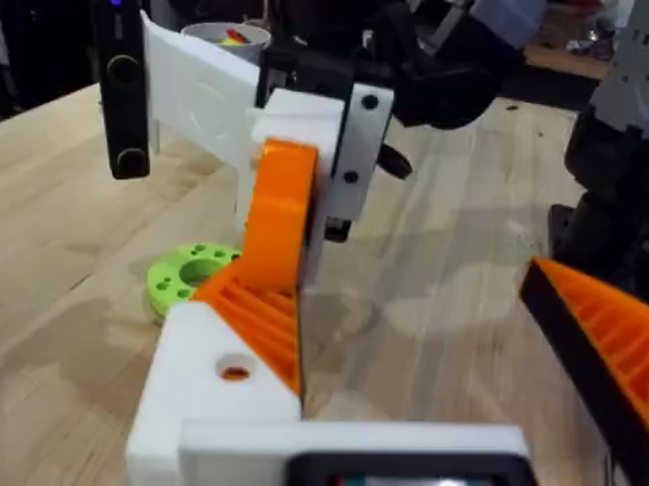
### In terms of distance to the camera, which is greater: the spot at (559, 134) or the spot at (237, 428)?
spot at (559, 134)

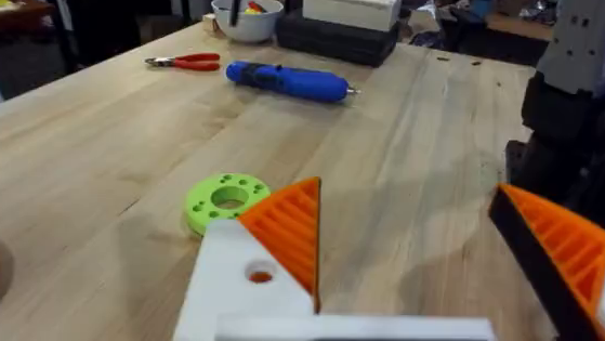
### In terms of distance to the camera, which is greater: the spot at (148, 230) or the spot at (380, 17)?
spot at (380, 17)

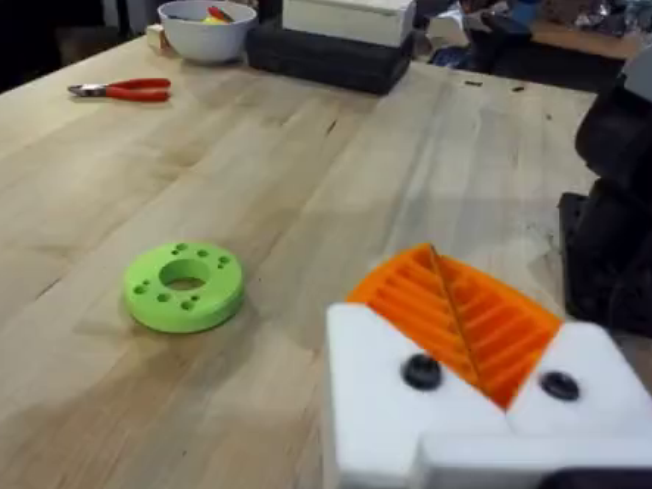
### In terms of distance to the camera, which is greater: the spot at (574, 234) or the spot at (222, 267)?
spot at (574, 234)

